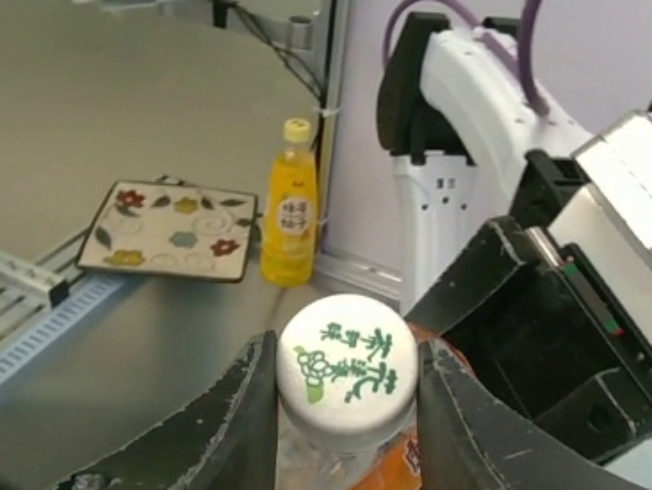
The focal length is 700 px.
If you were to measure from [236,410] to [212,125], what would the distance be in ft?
3.285

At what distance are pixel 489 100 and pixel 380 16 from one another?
400mm

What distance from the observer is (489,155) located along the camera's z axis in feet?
1.371

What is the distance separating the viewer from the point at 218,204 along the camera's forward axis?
1031 mm

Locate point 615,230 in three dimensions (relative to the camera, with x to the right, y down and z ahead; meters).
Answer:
(0.091, -0.004, 0.214)

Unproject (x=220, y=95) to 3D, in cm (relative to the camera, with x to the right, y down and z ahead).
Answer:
(-15.4, -21.7, 103.1)

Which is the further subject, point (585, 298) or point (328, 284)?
point (328, 284)

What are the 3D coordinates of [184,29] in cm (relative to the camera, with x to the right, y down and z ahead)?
(-20.8, -31.7, 104.5)

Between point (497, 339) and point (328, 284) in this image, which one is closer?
point (497, 339)

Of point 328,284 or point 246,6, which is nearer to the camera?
point 246,6

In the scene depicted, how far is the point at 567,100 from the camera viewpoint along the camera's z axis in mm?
752

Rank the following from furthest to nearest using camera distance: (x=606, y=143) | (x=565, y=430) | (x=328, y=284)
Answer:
(x=328, y=284), (x=565, y=430), (x=606, y=143)

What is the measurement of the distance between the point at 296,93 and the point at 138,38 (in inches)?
14.67

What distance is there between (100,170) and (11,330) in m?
0.441

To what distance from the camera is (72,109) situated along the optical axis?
1.261m

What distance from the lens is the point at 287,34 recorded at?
2.724 ft

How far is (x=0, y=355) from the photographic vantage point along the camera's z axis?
2.517 ft

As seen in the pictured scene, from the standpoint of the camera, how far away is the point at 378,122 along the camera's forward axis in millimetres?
587

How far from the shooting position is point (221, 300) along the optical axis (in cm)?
88.5

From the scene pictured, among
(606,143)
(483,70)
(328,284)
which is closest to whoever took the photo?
(606,143)

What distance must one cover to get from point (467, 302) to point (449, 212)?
34.5cm

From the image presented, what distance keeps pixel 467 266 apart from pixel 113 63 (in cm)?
108.0

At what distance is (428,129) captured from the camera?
55.7cm
